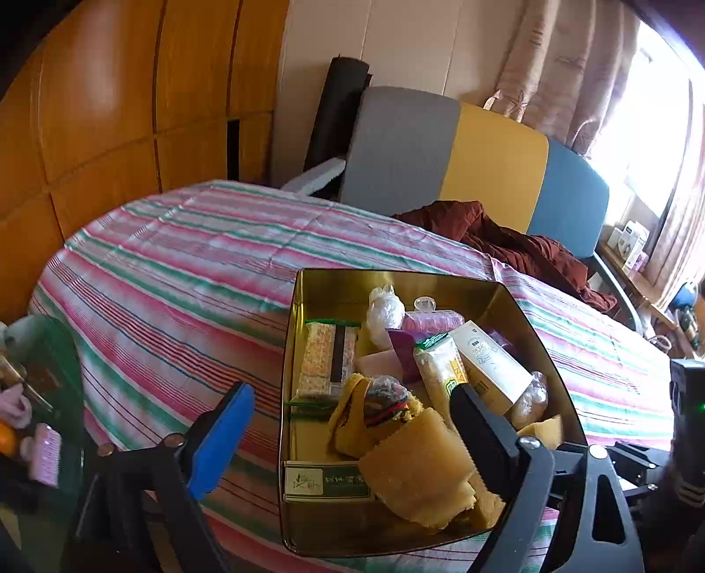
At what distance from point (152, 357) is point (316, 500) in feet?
0.75

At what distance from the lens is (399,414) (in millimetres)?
163

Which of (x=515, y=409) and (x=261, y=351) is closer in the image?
(x=515, y=409)

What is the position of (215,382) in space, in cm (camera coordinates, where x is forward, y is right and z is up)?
(23.5, -13.3, -7.2)

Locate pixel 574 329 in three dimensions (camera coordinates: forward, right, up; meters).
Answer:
(0.384, 0.424, -0.039)

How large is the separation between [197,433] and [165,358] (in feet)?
0.75

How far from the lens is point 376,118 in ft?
2.76

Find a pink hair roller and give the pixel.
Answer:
[46, 453]

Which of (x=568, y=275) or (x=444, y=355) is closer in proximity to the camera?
(x=444, y=355)

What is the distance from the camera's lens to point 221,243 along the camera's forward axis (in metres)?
0.41

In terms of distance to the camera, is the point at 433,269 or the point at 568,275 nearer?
the point at 433,269

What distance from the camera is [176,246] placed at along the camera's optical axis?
0.39m

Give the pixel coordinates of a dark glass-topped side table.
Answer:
(66,352)

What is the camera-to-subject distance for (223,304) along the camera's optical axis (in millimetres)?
313

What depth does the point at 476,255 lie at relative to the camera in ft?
1.61

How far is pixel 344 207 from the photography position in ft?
1.83

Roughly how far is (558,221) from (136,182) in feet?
4.88

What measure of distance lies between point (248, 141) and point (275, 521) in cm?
132.1

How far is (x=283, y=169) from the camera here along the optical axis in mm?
1302
